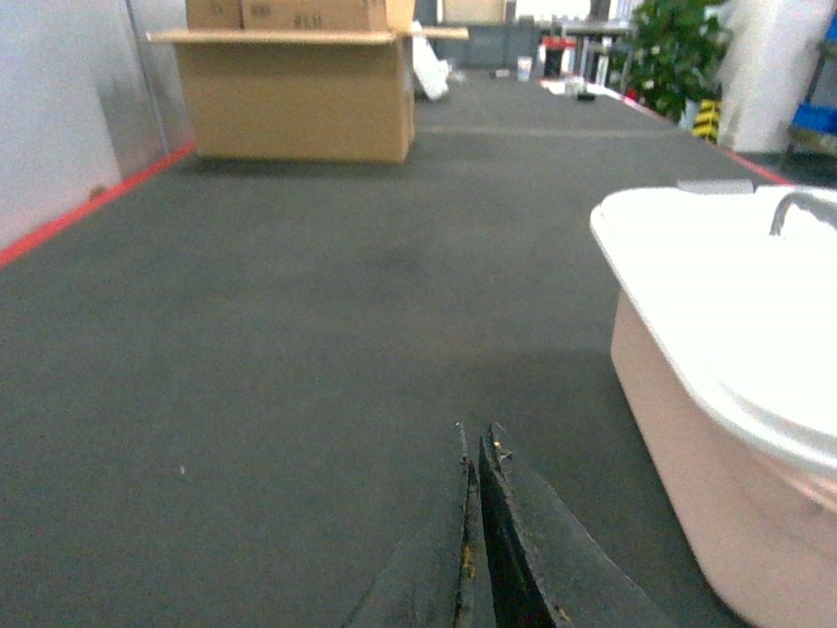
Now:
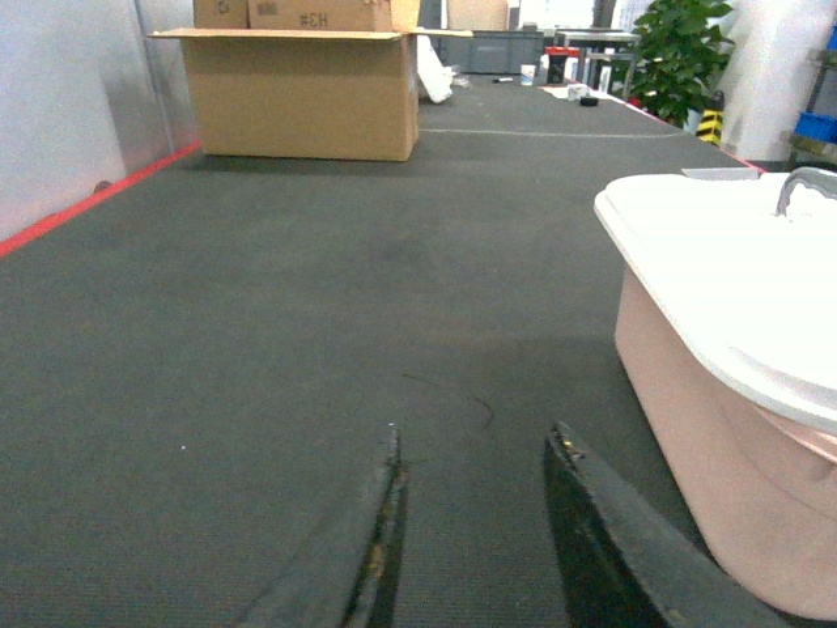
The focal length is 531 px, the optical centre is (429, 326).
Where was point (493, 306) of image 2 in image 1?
[490, 317]
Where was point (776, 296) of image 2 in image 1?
[768, 327]
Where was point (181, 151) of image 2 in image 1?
[176, 155]
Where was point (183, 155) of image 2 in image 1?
[178, 159]
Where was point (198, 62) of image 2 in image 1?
[191, 64]
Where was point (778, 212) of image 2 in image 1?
[773, 233]
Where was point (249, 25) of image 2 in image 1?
[242, 26]
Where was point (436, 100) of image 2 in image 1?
[432, 96]
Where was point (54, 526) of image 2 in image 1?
[55, 553]
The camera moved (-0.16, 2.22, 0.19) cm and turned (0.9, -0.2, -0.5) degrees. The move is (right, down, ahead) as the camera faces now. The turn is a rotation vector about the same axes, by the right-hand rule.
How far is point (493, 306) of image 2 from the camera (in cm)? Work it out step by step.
Match in image 1: (490, 317)
Lens distortion: small
Without the rotation = (490, 317) rotated by (-0.9, 0.2, 0.5) degrees = (492, 326)
Parallax in y = 326 - 306 = 20 px
Pixels from centre = 326 - 326 = 0 px
Depth = (focal length * move down - pixels from centre * move ahead) / parallax = (531 * 2.22 - 0 * 0.19) / 20 = (1178.82 - 0) / 20 = 1178.82 / 20 = 58.9 cm
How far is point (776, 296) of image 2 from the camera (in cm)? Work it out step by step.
Match in image 1: (768, 327)
Lens distortion: small
Without the rotation = (768, 327) rotated by (-0.9, 0.2, 0.5) degrees = (771, 338)
Parallax in y = 338 - 296 = 42 px
Pixels from centre = 338 - 326 = 12 px
Depth = (focal length * move down - pixels from centre * move ahead) / parallax = (531 * 2.22 - 12 * 0.19) / 42 = (1178.82 - 2.28) / 42 = 1176.54 / 42 = 28.0 cm
